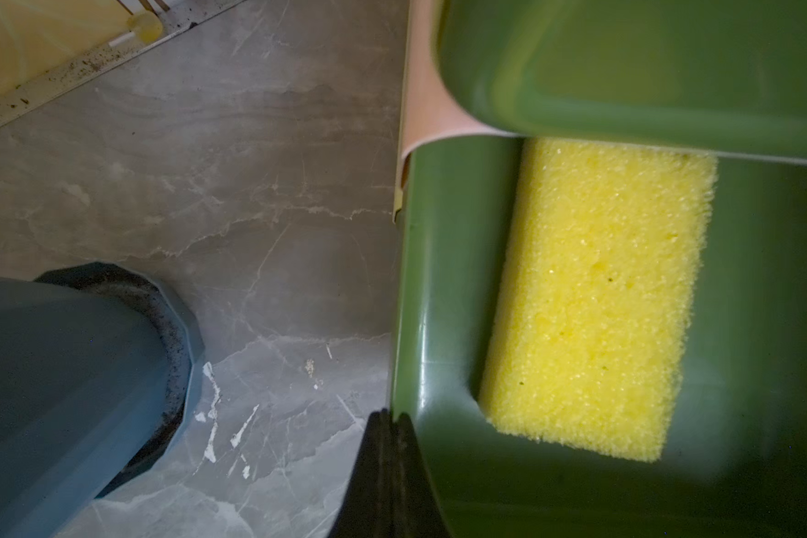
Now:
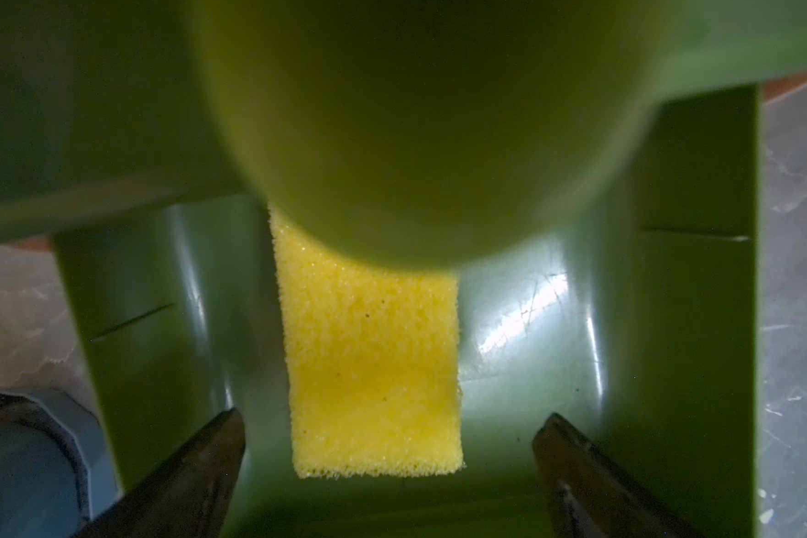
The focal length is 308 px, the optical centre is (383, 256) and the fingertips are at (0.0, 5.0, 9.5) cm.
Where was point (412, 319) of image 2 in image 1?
[648, 294]
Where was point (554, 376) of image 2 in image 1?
[724, 395]
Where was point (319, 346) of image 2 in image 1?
[558, 299]
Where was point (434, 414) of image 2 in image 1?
[647, 395]
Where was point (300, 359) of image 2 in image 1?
[537, 307]
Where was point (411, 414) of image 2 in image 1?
[626, 390]
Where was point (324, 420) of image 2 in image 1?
[543, 376]
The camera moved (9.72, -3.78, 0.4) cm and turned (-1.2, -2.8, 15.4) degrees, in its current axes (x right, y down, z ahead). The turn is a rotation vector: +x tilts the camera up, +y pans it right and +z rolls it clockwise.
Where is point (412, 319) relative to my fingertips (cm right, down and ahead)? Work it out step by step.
Match in image 1: (648, 294)
Lens distortion: small
Without the rotation = (648, 294) rotated by (1.2, 2.8, -15.4) degrees = (675, 212)
Disparity in x = 675 - 412 = 263 px
Pixels from centre = 675 - 383 = 292 px
Depth = (focal length * move right - pixels from centre * move ahead) / disparity = (308 * 9.72 - 292 * 0.4) / 263 = (2993.76 - 116.8) / 263 = 2876.96 / 263 = 10.9 cm
Right of the camera = (x - centre x) * depth / focal length = (412 - 383) * 10.9 / 308 = 1.0 cm
Down from the camera = (y - centre y) * depth / focal length = (319 - 256) * 10.9 / 308 = 2.2 cm
From the fingertips = (right, down, depth) - fingertips = (1.0, 2.2, 10.9) - (0.0, 5.0, 9.5) = (1.0, -2.8, 1.4) cm
If I closed now, would that point be between the fingertips? no
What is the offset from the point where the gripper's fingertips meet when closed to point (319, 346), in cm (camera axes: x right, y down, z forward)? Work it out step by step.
Match in image 1: (558, 299)
Lens distortion: small
Without the rotation = (558, 299) rotated by (1.2, 2.8, -15.4) degrees = (583, 242)
Disparity in x = 583 - 319 = 264 px
Pixels from centre = 583 - 383 = 200 px
Depth = (focal length * move right - pixels from centre * move ahead) / disparity = (308 * 9.72 - 200 * 0.4) / 264 = (2993.76 - 80) / 264 = 2913.76 / 264 = 11.0 cm
Right of the camera ~ -2.3 cm
Down from the camera ~ 3.0 cm
From the fingertips = (right, down, depth) - fingertips = (-2.3, 3.0, 11.0) - (0.0, 5.0, 9.5) = (-2.3, -2.0, 1.5) cm
If I closed now, would that point be between the fingertips? no
